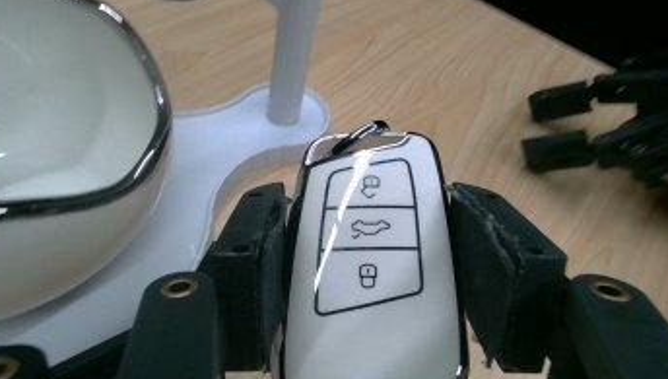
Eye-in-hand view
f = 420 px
**Question:** Is the distance from the camera to the surface at 272,160 greater than the distance to the white bowl located at 22,154?
**Answer:** yes

**Question:** From the camera, how far is the surface at 119,76?
**Answer:** 185 millimetres

**Question:** Can you tell me whether the surface at 51,193 or the surface at 595,86 is closer to the camera?
**Answer:** the surface at 51,193

**Question:** The white bowl located at 22,154 to the surface at 6,311, how far?
**Answer:** 90 millimetres

**Question:** Can you tell how far the surface at 651,220 is from the camera?
**Answer:** 279 millimetres

**Question:** Find which of the surface at 6,311 and the surface at 261,43 lies farther from the camera.
**Answer:** the surface at 261,43

